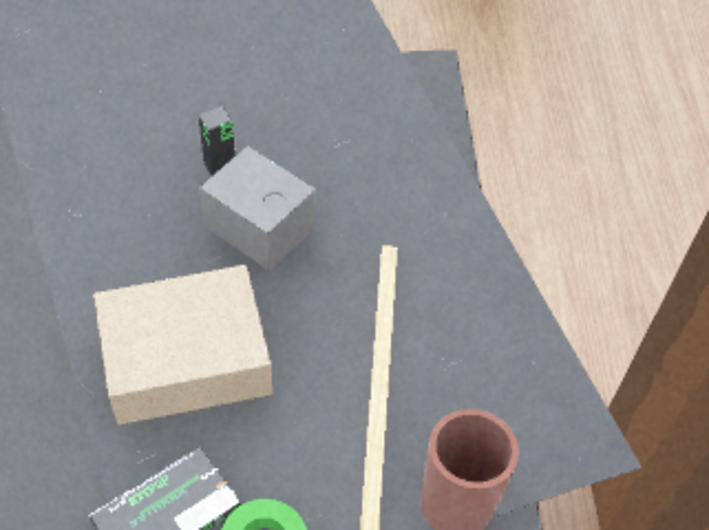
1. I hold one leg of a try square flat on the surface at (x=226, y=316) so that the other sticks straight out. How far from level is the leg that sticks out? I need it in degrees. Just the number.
90
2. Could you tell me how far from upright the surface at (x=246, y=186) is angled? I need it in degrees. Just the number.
90
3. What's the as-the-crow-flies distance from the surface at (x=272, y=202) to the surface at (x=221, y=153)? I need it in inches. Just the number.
3.3
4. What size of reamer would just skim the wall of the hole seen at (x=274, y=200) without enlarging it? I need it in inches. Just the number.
0.7
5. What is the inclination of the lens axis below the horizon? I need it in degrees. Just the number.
54
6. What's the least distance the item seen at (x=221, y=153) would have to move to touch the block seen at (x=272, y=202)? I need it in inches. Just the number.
0.8
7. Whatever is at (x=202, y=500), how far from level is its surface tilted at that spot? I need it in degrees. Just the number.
0
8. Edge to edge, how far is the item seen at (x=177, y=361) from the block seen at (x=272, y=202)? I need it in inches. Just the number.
1.2
